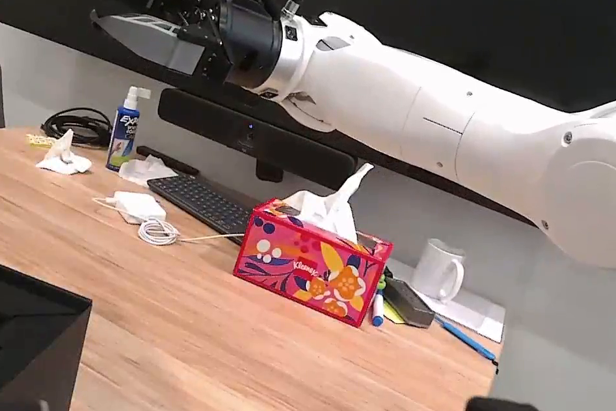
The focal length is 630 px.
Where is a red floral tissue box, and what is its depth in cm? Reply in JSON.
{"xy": [290, 256], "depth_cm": 101.3}
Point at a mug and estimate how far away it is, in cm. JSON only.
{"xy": [440, 269], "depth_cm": 120.0}
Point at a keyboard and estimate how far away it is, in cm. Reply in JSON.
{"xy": [197, 197], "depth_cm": 135.4}
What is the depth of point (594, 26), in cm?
101.6
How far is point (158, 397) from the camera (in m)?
0.687
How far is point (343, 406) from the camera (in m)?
0.777
